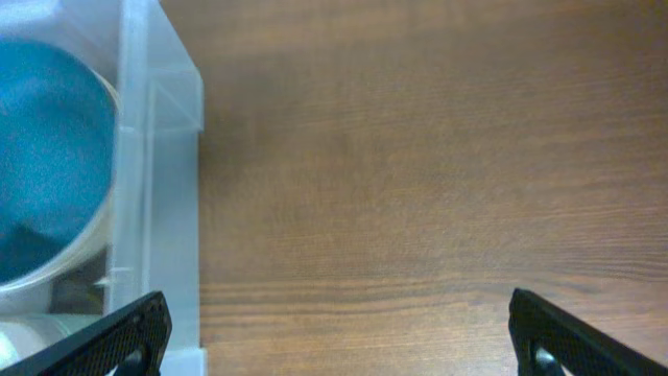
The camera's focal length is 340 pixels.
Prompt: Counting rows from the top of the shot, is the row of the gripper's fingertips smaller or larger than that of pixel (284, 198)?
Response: larger

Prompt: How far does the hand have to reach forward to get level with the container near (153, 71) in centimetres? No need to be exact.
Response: 18

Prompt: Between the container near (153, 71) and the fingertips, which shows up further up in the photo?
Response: the container near (153, 71)

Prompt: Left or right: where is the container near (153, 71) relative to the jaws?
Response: left

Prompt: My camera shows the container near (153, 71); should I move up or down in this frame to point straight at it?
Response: up

